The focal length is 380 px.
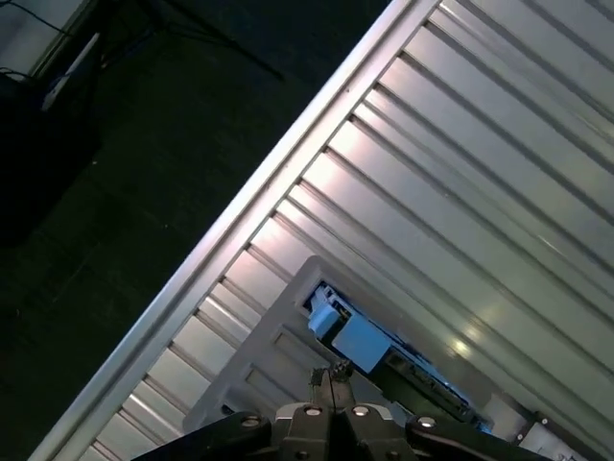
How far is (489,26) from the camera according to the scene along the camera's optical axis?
1.207 feet

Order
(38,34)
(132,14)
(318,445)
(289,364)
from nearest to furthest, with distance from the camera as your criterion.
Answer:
1. (318,445)
2. (289,364)
3. (38,34)
4. (132,14)

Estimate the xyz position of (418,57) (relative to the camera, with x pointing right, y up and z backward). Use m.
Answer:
(0.110, 0.174, -0.369)

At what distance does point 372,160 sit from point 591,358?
285 millimetres

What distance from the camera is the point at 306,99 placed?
1.190m

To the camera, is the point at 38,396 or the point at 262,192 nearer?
the point at 262,192

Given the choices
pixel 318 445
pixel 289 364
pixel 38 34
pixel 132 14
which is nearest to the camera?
pixel 318 445

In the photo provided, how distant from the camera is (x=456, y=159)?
14.42 inches

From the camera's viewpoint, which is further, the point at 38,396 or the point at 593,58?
the point at 38,396

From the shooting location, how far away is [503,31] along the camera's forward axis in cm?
36.7

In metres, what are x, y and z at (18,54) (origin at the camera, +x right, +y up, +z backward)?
(-0.801, 0.506, -1.050)

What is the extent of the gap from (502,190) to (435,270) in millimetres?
101

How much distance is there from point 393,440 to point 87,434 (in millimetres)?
372

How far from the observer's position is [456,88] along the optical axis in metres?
0.367

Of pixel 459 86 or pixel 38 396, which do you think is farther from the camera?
pixel 38 396

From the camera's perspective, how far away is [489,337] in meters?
0.364

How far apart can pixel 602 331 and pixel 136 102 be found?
1.268 m

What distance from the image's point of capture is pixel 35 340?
3.838ft

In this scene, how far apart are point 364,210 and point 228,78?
0.996 m

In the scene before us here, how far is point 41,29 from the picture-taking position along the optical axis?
3.472 feet

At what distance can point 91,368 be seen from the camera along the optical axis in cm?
117.0

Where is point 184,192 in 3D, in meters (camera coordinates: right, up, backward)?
(-0.375, 0.134, -1.179)

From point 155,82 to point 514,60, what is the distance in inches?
43.69
